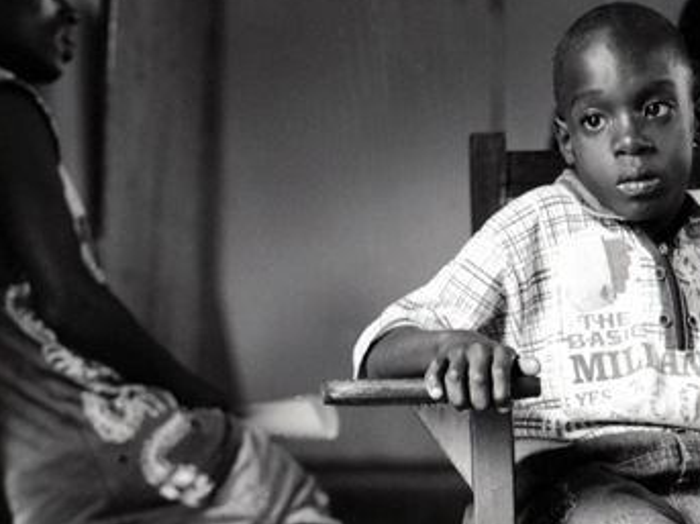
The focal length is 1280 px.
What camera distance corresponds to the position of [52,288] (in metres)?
2.00

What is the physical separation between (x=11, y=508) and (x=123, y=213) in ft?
1.82

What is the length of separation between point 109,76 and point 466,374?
1403 millimetres

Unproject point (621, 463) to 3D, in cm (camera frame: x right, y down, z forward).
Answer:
(25, 19, 119)

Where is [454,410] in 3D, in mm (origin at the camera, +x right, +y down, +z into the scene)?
(92, 132, 1137)

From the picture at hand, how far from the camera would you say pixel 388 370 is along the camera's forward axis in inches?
45.5

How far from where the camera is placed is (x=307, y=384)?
7.28ft

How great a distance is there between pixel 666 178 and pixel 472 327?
233 mm

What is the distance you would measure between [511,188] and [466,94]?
70 cm

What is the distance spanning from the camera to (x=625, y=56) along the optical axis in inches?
47.5

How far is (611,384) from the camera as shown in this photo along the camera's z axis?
121 centimetres

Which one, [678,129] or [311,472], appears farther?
[311,472]

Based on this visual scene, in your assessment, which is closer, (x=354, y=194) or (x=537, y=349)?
(x=537, y=349)

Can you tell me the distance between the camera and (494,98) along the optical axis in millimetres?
2234

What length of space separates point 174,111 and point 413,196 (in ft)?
1.46

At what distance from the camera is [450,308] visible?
1.22m

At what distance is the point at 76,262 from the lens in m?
2.04

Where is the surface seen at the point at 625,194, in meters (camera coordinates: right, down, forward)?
(0.26, -0.06, 1.22)

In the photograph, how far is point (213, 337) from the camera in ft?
7.33

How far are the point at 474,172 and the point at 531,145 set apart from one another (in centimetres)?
69

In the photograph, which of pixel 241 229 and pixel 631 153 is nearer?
pixel 631 153
